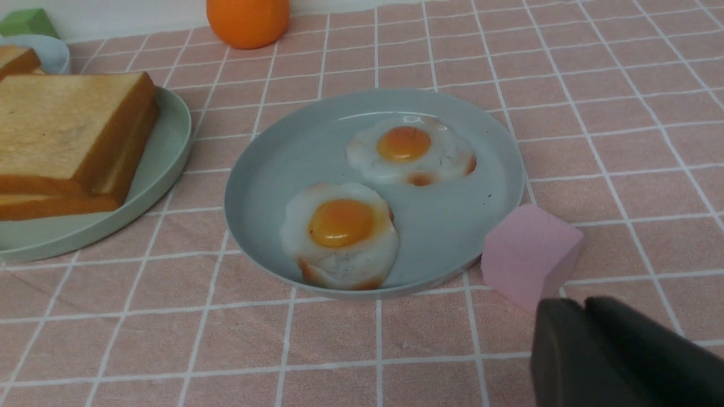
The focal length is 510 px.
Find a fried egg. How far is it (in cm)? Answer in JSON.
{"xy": [337, 233], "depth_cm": 29.6}
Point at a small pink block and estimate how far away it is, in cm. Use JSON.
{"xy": [531, 249], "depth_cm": 24.2}
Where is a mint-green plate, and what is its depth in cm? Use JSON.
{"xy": [36, 239], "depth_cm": 33.7}
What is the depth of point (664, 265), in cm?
27.0
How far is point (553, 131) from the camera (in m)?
0.357
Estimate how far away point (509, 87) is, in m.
0.402
